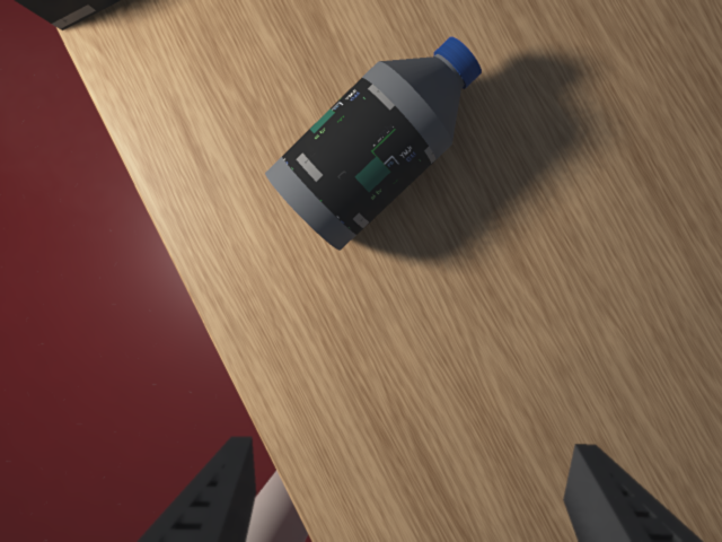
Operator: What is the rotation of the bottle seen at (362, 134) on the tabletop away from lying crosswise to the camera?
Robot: 43 degrees.
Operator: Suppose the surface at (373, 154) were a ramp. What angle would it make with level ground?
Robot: 20 degrees.
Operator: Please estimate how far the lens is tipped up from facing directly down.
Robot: 8 degrees.
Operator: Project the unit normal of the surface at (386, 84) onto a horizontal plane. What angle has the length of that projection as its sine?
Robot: 22 degrees.
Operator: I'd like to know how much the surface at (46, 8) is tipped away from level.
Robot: 90 degrees.
